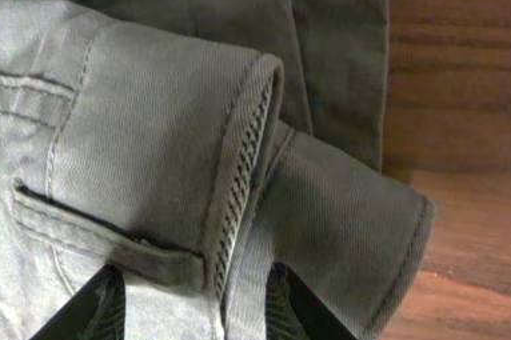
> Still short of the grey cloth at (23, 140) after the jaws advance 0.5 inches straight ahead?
yes
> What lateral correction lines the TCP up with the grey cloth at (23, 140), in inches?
left by 1.7
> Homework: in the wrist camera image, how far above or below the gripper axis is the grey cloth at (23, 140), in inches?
up by 1.0
